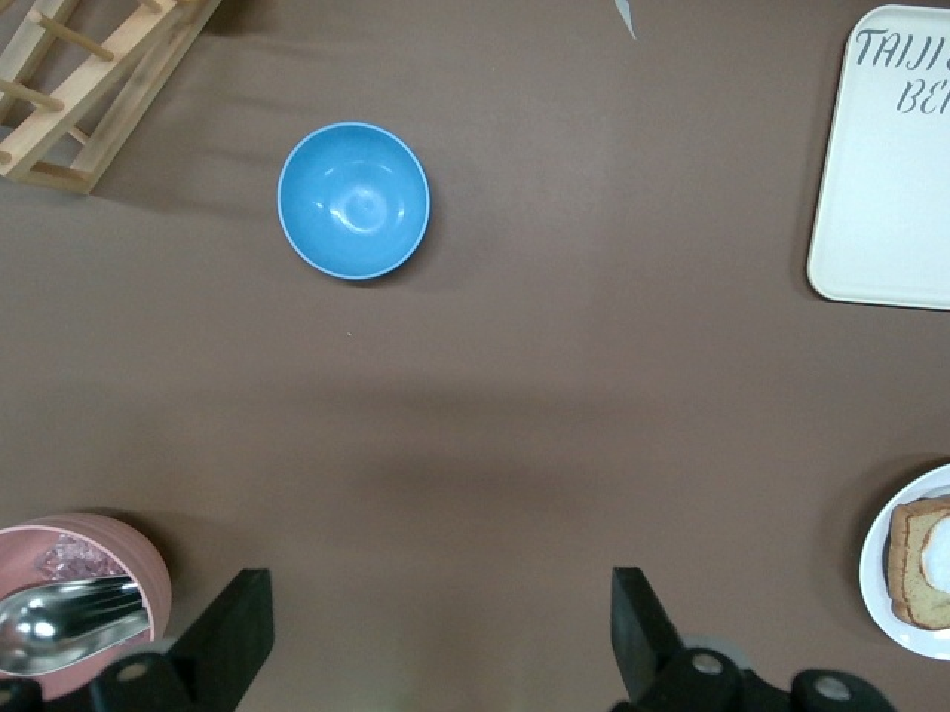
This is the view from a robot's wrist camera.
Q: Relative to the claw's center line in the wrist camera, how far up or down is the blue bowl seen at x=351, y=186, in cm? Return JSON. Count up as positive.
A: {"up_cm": 19.3}
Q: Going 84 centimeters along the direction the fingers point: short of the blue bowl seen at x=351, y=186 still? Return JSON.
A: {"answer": false}
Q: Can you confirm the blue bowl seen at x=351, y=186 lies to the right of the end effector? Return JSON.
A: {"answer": false}
